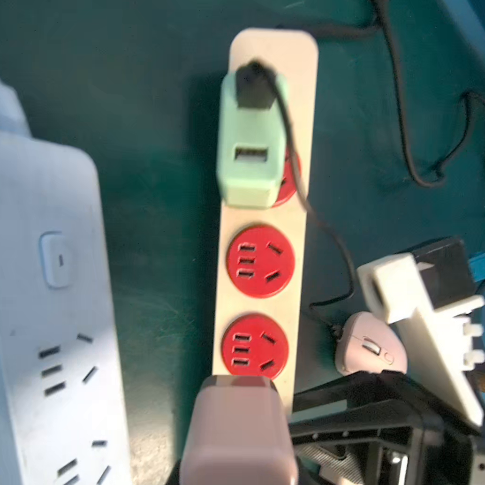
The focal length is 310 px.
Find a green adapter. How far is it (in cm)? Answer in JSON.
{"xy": [253, 134], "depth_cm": 13.4}
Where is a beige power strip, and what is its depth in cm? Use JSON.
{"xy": [284, 48], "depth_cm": 15.2}
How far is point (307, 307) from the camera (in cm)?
25.7
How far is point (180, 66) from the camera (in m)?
0.17
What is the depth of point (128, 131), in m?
0.15
